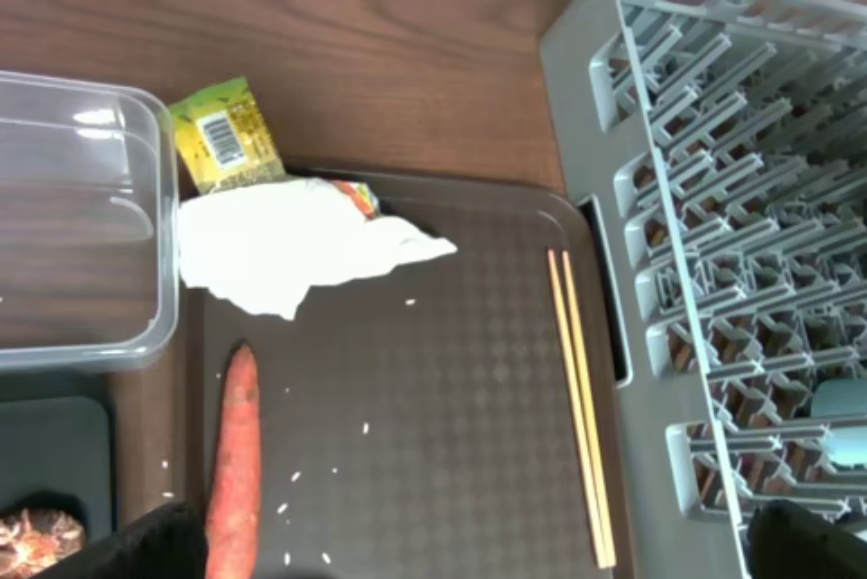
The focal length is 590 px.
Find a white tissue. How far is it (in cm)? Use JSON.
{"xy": [278, 237], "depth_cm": 35.1}
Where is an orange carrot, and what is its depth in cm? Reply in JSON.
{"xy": [233, 507], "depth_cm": 32.1}
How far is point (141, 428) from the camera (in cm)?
33.2
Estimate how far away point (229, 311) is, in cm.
36.3
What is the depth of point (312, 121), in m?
0.417
